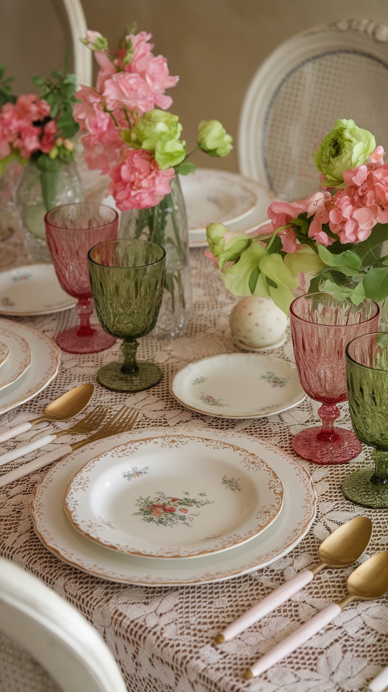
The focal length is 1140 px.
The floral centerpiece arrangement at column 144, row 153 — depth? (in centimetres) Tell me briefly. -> 134 cm, roughly.
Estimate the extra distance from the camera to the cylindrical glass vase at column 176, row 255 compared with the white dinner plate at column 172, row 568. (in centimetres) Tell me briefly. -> 44 cm, approximately.
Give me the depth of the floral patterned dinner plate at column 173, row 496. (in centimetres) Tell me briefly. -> Roughly 113 cm from the viewpoint.
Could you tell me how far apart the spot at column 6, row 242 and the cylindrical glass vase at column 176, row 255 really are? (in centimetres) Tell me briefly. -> Looks like 47 cm.
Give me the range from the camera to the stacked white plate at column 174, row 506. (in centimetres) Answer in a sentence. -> That's 112 cm.
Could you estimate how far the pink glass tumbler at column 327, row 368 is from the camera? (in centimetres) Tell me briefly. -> Roughly 117 cm.
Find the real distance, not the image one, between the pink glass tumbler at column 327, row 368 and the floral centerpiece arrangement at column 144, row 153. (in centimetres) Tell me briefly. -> Looks like 36 cm.
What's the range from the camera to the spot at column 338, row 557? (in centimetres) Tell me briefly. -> About 104 cm from the camera.
